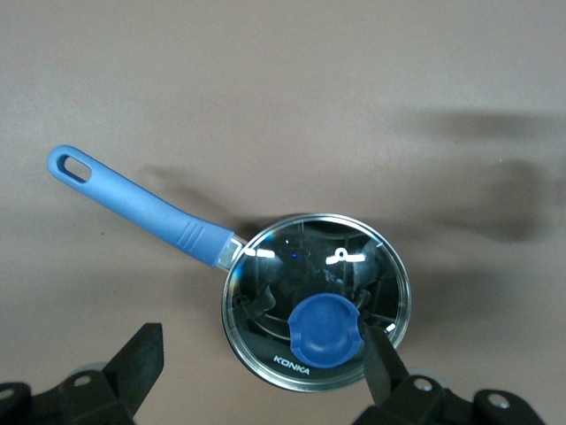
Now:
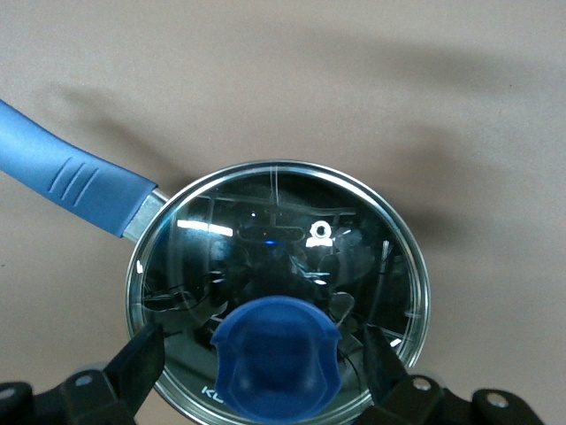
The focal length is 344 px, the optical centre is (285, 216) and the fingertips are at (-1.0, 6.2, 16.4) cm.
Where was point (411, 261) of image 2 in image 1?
[396, 270]
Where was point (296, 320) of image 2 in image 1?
[335, 307]
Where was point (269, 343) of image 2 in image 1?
[319, 321]
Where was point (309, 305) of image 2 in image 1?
[342, 297]
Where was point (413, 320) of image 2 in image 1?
[401, 308]
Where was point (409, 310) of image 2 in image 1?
[398, 301]
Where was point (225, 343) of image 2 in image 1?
[295, 322]
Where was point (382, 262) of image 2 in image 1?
[378, 272]
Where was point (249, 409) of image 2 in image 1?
[310, 359]
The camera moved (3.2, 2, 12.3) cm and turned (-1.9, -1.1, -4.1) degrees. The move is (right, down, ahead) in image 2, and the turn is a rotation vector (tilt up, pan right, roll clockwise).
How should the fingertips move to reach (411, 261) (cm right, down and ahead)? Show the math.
Same point in image 1: (396, 270)
Lens distortion: small, but the parallax is too slight for a reliable depth
Depth ≈ 18.4 cm
Right of the camera = (x − centre x) × depth / focal length = (411 − 285) × 18.4 / 344 = 6.7 cm
Down from the camera = (y − centre y) × depth / focal length = (261 − 216) × 18.4 / 344 = 2.4 cm
From the fingertips = (right, down, depth) − fingertips = (6.7, 2.4, 18.4) − (-1.0, 6.2, 16.4) = (7.7, -3.8, 2.0) cm
Is that point where the fingertips would close? no
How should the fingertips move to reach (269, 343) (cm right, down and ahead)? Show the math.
Same point in image 1: (319, 321)
Lens distortion: small
Without the rotation = (319, 321) rotated by (1.9, 1.1, 4.1) degrees = (318, 311)
Disparity in x = 318 − 269 = 49 px
Pixels from centre = 318 − 285 = 33 px
Depth = (focal length × move right − pixels from centre × move ahead) / disparity = (344 × 3.2 − 33 × 12.3) / 49 = (1100.8 − 405.9) / 49 = 694.9 / 49 = 14.2 cm
Right of the camera = (x − centre x) × depth / focal length = (269 − 285) × 14.2 / 344 = -0.7 cm
Down from the camera = (y − centre y) × depth / focal length = (343 − 216) × 14.2 / 344 = 5.2 cm
From the fingertips = (right, down, depth) − fingertips = (-0.7, 5.2, 14.2) − (-1.0, 6.2, 16.4) = (0.3, -1.0, -2.2) cm
Is that point where the fingertips would close? maybe
